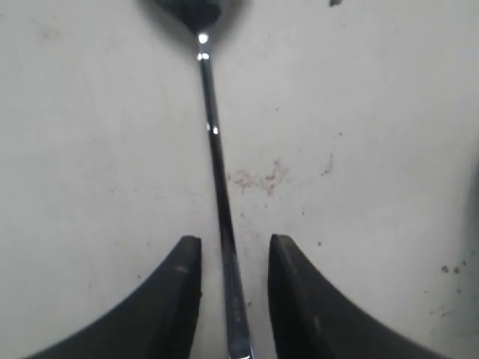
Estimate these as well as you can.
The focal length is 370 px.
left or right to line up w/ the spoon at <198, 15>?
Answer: left
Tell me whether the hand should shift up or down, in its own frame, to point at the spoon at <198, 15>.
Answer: up
